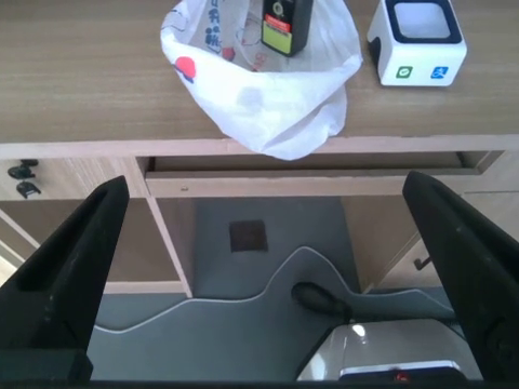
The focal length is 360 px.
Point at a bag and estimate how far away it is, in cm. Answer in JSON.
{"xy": [270, 96], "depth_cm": 37.1}
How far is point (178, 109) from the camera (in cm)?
45.6
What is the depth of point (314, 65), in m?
0.49
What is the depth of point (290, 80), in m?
0.37
